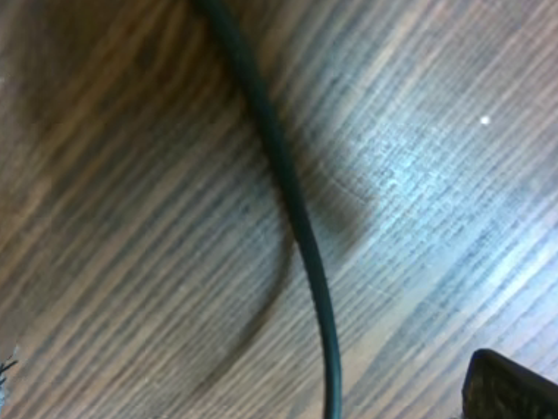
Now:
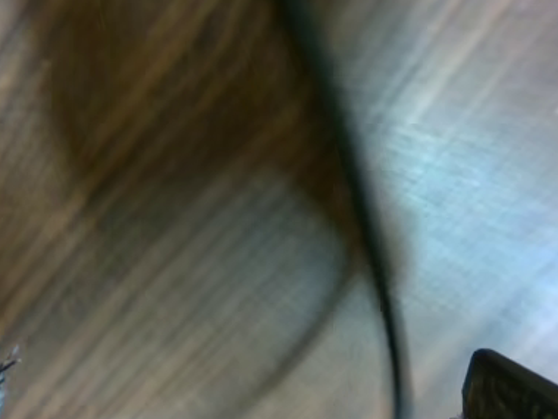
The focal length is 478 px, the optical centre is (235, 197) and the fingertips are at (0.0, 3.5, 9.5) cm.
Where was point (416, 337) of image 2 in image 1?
[352, 324]
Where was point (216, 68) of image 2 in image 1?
[155, 82]
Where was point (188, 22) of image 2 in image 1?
[128, 42]
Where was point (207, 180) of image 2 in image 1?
[150, 184]
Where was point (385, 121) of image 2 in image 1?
[311, 127]
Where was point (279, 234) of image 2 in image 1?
[221, 230]
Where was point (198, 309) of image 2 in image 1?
[149, 300]
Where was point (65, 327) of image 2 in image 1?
[25, 318]
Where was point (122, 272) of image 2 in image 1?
[77, 267]
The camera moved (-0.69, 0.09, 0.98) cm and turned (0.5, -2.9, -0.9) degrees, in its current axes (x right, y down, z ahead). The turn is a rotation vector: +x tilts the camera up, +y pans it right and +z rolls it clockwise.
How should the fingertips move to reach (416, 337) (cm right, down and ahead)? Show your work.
In image 1: (352, 324)
Lens distortion: small
Without the rotation = (352, 324) rotated by (-0.5, 2.9, 0.9) degrees = (376, 332)
Disparity in x = 376 - 416 = -40 px
Pixels from centre = 376 - 235 = 141 px
Depth = (focal length · move right - pixels from centre · move ahead) / disparity = (478 · (-0.69) - 141 · 0.98) / (-40) = (-329.82 - 138.18) / (-40) = -468 / (-40) = 11.7 cm
Right of the camera = (x - centre x) · depth / focal length = (416 - 235) · 11.7 / 478 = 4.4 cm
Down from the camera = (y - centre y) · depth / focal length = (337 - 197) · 11.7 / 478 = 3.4 cm
From the fingertips = (right, down, depth) - fingertips = (4.4, 3.4, 11.7) - (0.0, 3.5, 9.5) = (4.4, -0.1, 2.2) cm
Between the fingers? no
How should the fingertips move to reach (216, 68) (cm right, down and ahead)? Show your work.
In image 1: (155, 82)
Lens distortion: small
Without the rotation = (155, 82) rotated by (-0.5, 2.9, 0.9) degrees = (182, 86)
Disparity in x = 182 - 216 = -34 px
Pixels from centre = 182 - 235 = -53 px
Depth = (focal length · move right - pixels from centre · move ahead) / disparity = (478 · (-0.69) - (-53) · 0.98) / (-34) = (-329.82 - (-51.94)) / (-34) = -277.88 / (-34) = 8.2 cm
Right of the camera = (x - centre x) · depth / focal length = (216 - 235) · 8.2 / 478 = -0.3 cm
Down from the camera = (y - centre y) · depth / focal length = (68 - 197) · 8.2 / 478 = -2.2 cm
From the fingertips = (right, down, depth) - fingertips = (-0.3, -2.2, 8.2) - (0.0, 3.5, 9.5) = (-0.3, -5.7, -1.3) cm
Between the fingers? no
